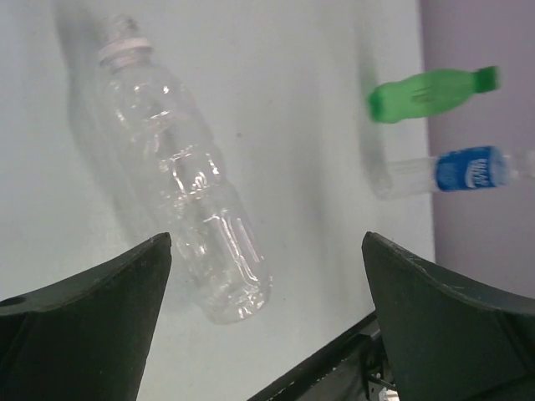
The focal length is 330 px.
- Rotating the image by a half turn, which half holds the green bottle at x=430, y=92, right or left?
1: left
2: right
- 1
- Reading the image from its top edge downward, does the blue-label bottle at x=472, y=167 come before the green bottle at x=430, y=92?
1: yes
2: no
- 2
